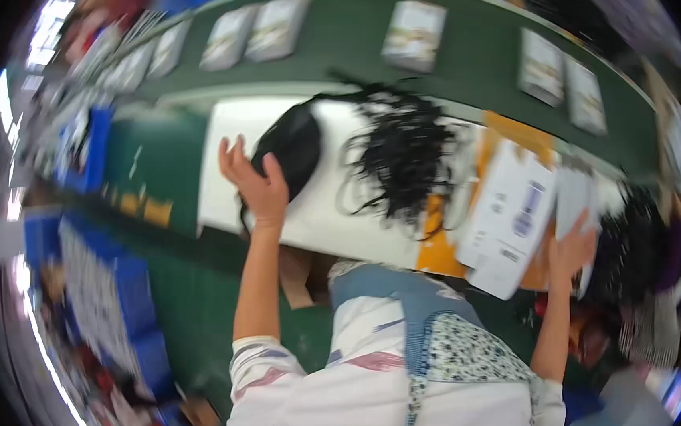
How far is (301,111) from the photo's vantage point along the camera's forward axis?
52.6 cm

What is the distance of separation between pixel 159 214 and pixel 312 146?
64.2cm

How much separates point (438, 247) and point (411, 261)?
71mm

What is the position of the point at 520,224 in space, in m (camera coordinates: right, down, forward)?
(0.343, 0.019, 0.382)

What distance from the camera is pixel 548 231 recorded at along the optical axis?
1.212 feet

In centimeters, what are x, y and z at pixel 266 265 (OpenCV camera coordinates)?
(-11.5, 8.0, 36.1)

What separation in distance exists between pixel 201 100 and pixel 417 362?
0.85 meters

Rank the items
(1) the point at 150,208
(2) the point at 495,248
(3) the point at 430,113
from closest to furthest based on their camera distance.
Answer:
(2) the point at 495,248 → (3) the point at 430,113 → (1) the point at 150,208

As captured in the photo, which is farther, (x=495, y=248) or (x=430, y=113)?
(x=430, y=113)

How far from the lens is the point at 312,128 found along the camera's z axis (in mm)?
532

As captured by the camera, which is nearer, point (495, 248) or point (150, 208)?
point (495, 248)

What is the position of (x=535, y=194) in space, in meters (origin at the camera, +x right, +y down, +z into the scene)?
(0.382, -0.042, 0.373)

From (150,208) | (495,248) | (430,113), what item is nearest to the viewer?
(495,248)

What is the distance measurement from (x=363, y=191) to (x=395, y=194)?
2.83 inches

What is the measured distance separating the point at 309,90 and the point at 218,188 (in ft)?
1.17

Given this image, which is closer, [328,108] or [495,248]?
[495,248]

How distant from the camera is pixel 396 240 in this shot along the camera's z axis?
0.53 m

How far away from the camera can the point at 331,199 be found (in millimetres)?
561

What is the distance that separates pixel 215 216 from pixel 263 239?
1.211 feet

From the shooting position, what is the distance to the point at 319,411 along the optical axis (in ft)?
0.51

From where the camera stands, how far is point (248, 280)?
35.1cm

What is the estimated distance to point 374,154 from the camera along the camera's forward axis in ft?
1.72

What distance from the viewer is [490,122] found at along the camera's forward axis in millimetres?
468
